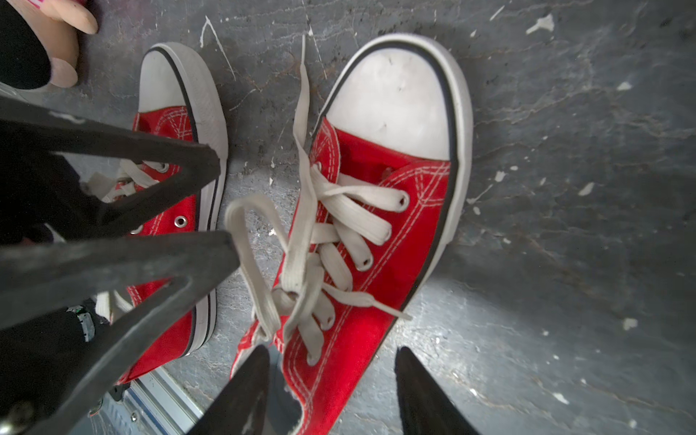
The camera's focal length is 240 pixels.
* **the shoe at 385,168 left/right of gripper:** Right
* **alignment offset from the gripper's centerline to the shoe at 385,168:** 2.3 cm to the right, then 5.5 cm up
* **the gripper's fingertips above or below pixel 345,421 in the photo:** Above
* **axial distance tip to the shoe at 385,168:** 5.3 cm
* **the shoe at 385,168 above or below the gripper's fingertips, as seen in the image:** Above
